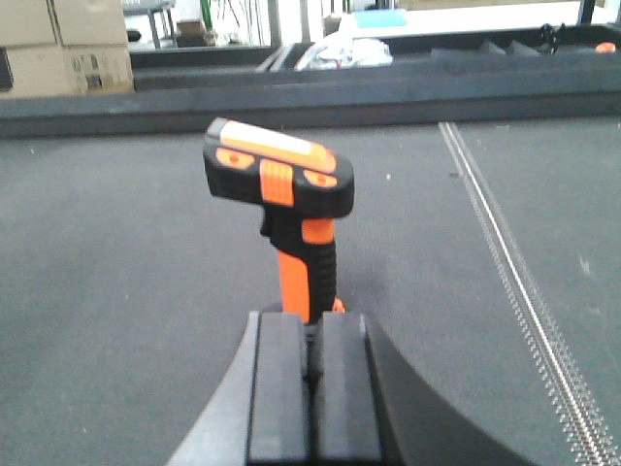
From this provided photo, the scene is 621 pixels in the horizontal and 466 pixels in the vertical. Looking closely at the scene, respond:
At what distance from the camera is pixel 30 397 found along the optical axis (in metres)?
0.38

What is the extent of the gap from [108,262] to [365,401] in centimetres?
51.0

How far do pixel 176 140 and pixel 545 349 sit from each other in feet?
2.29

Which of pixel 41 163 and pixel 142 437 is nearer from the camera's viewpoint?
pixel 142 437

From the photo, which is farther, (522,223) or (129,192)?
(129,192)

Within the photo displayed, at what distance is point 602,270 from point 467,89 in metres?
0.44

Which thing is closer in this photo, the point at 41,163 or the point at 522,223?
the point at 522,223

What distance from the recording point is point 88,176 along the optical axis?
2.510 ft

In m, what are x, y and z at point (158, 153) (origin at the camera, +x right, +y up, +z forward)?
(-0.259, 0.112, 0.825)

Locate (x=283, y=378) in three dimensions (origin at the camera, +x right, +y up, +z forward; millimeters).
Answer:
(-5, -30, 92)

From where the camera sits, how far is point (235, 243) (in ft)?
1.83

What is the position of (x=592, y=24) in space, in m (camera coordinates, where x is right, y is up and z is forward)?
(0.966, 0.667, 1.649)

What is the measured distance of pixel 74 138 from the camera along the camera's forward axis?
929 millimetres

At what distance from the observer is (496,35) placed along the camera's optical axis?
1756mm

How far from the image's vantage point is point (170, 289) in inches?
19.29

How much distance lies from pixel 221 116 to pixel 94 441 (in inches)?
25.48

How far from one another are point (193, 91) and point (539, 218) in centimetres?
61.3

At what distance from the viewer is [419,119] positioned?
85.1cm

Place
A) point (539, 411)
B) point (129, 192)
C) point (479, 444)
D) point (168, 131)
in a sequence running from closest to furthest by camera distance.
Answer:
point (479, 444) < point (539, 411) < point (129, 192) < point (168, 131)

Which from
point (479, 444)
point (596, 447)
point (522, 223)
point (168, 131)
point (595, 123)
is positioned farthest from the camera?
point (168, 131)

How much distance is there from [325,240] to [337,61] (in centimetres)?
128.8

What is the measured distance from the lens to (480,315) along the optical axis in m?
0.42

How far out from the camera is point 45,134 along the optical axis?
937 millimetres
